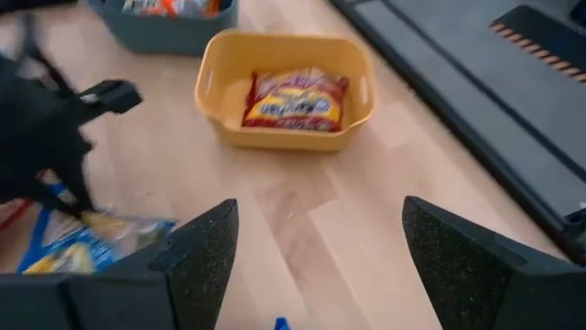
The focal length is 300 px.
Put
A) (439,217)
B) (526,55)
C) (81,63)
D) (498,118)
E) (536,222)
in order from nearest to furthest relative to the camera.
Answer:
(439,217) < (536,222) < (81,63) < (498,118) < (526,55)

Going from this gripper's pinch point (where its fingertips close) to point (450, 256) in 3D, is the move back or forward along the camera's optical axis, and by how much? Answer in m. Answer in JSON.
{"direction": "back", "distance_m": 0.032}

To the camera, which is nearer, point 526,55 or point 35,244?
point 35,244

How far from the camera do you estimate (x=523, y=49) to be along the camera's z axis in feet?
6.157

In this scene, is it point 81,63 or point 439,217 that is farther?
point 81,63

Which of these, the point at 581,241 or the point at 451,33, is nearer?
the point at 581,241

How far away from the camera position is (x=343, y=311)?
29.5 cm

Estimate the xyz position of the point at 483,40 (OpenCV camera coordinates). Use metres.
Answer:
(1.268, -0.812, 1.916)

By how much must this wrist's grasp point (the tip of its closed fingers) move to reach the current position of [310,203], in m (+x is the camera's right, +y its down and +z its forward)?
(0.014, 0.027, 0.247)

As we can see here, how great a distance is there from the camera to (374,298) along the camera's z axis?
30.3cm

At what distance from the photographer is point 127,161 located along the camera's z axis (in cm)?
37.3

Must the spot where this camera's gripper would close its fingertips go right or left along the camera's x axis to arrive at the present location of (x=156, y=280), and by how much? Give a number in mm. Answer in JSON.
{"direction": "left", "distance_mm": 37}

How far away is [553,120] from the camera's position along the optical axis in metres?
1.574

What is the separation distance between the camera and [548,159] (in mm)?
1447

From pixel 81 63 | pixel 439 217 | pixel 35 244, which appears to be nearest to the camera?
pixel 439 217

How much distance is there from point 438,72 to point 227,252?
196.7 cm

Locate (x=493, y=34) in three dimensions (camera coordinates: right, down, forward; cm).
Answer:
(135.5, -87.2, 195.4)

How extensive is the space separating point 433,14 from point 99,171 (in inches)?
92.49

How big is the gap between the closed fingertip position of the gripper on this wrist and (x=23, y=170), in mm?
222

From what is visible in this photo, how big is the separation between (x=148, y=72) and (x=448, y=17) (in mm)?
2239

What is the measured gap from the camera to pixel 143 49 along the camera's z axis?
463 millimetres

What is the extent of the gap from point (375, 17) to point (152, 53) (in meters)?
1.912

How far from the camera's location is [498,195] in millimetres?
371

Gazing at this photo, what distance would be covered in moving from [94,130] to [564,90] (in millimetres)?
2304

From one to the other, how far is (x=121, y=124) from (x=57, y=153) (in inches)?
7.76

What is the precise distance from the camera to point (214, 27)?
423 mm

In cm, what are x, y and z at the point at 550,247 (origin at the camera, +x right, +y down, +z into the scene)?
(30.1, 9.5, 33.8)
